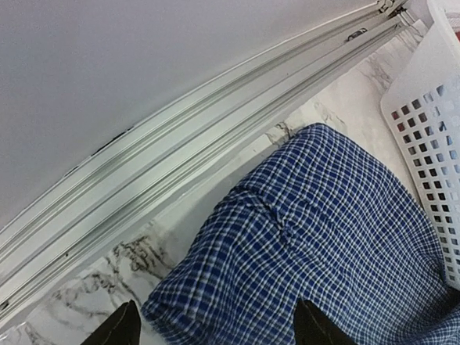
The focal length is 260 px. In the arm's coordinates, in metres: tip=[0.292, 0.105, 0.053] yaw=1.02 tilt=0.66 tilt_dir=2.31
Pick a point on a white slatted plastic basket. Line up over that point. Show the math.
White slatted plastic basket: at (421, 104)
Where the gripper would land: (199, 291)
Error right in the image ≈ 0.143 m
Error up in the image ≈ 0.110 m
Image right, in the arm's axes = (cos(yaw), sin(yaw)) = (cos(1.02), sin(1.02)) = (0.523, 0.852)
Image up, in the arm's axes = (-sin(yaw), cos(yaw)) = (-0.852, 0.523)
Move = error right · image right + error up · image up = 0.143 · (0.523, 0.852) + 0.110 · (-0.852, 0.523) = (-0.019, 0.179) m
Goal = tip + move = (0.292, 0.105) + (-0.019, 0.179) = (0.273, 0.284) m
Distance to move = √((-0.019)² + 0.179²) = 0.180 m
Lined up before moving (within 0.02 m)? 0.180 ≥ 0.02, so no
